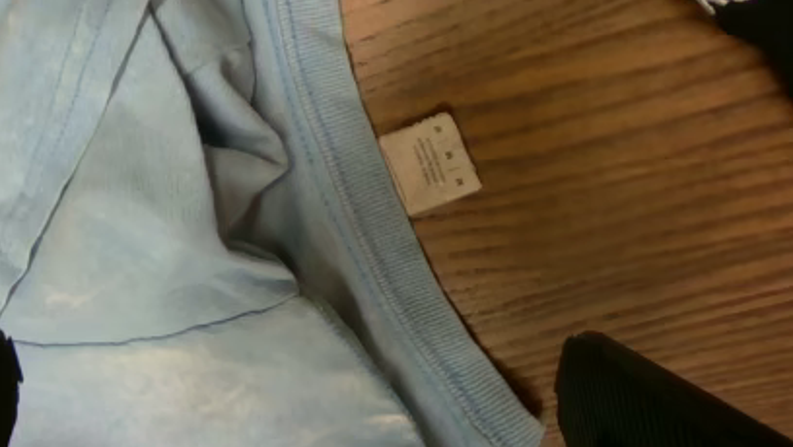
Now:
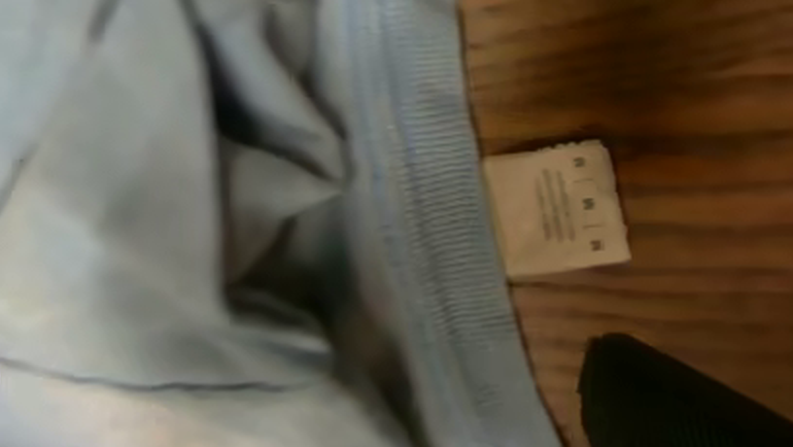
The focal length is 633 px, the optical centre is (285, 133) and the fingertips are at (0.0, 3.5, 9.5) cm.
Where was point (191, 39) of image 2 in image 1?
[179, 82]
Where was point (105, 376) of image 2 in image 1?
[140, 334]
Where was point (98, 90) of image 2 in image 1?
[118, 123]
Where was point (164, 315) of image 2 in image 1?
[179, 275]
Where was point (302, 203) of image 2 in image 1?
[264, 183]
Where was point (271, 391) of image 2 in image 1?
[259, 314]
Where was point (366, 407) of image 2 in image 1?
[326, 316]
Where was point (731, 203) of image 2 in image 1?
[532, 136]
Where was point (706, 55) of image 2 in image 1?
[498, 47]
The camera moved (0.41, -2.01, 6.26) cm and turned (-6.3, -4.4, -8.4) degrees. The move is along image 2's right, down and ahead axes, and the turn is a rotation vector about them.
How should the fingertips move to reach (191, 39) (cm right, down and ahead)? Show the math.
Match in image 1: (179, 82)
Lens distortion: small
Without the rotation = (179, 82) rotated by (6.3, 4.4, 8.4) degrees = (241, 0)
Shift in x = 241 - 191 = 50 px
Pixels from centre = 241 - 285 = -44 px
Depth = (focal length * move right - pixels from centre * move ahead) / shift = (633 * 0.41 - (-44) * 6.26) / 50 = (259.53 - (-275.44)) / 50 = 534.97 / 50 = 10.7 cm
Right of the camera = (x - centre x) * depth / focal length = (191 - 285) * 10.7 / 633 = -1.6 cm
Down from the camera = (y - centre y) * depth / focal length = (39 - 133) * 10.7 / 633 = -1.6 cm
Offset = (right, down, depth) - fingertips = (-1.6, -1.6, 10.7) - (0.0, 3.5, 9.5) = (-1.6, -5.1, 1.2) cm
Is that point where the fingertips would close? no
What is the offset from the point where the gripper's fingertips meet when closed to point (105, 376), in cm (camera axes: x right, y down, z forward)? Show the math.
Match in image 1: (140, 334)
Lens distortion: small
Without the rotation = (140, 334) rotated by (6.3, 4.4, 8.4) degrees = (172, 239)
Shift in y = 239 - 376 = -137 px
Pixels from centre = 239 - 133 = 106 px
Depth = (focal length * move down - pixels from centre * move ahead) / shift = (633 * (-2.01) - 106 * 6.26) / (-137) = (-1272.33 - 663.56) / (-137) = -1935.89 / (-137) = 14.1 cm
Right of the camera = (x - centre x) * depth / focal length = (105 - 285) * 14.1 / 633 = -4.0 cm
Down from the camera = (y - centre y) * depth / focal length = (376 - 133) * 14.1 / 633 = 5.4 cm
Offset = (right, down, depth) - fingertips = (-4.0, 5.4, 14.1) - (0.0, 3.5, 9.5) = (-4.0, 1.9, 4.6) cm
Is that point where the fingertips would close? no
